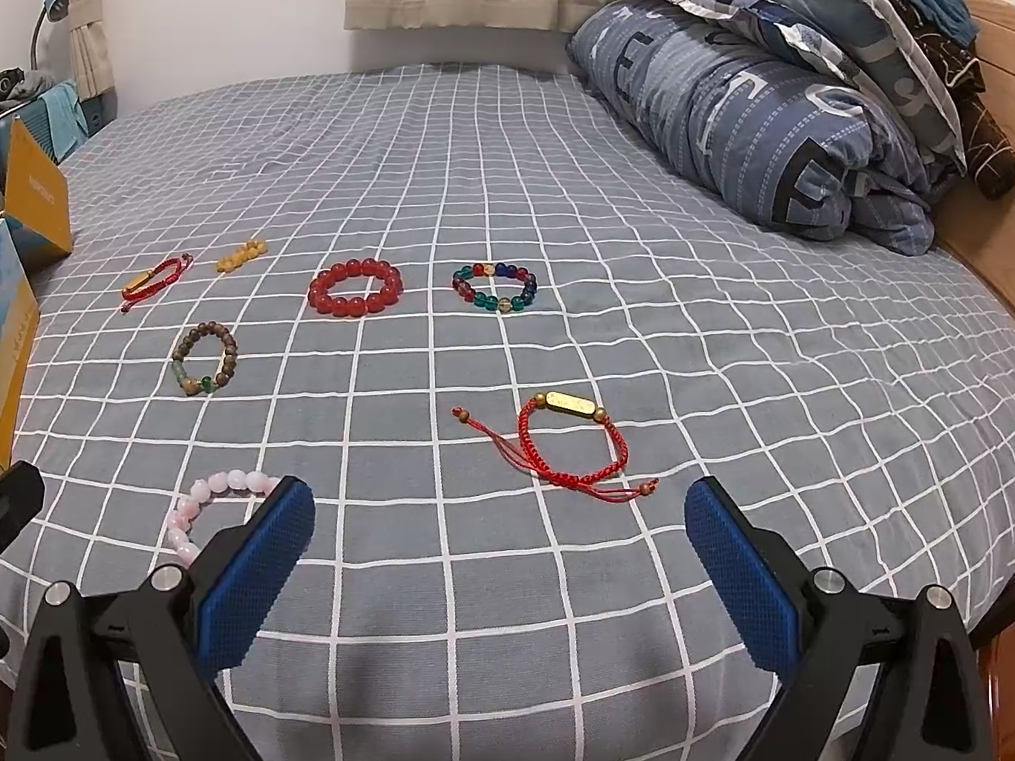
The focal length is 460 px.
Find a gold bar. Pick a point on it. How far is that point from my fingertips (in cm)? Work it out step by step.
Where the fingertips would meet: at (508, 481), depth ~ 12.9 cm
Gold bar: at (564, 403), depth ~ 26.5 cm
Ahead = object depth - fingertip depth = 26.5 - 12.9 = 13.6 cm
Right of the fingertips ~ 3.4 cm
Down from the fingertips ~ -0.8 cm
Straight-line distance = sqrt(ahead**2 + right**2 + down**2) = sqrt(13.6**2 + 3.4**2 + (-0.8)**2) = 14.0 cm
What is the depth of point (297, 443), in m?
0.233
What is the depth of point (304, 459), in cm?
22.6
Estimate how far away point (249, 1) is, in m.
0.819
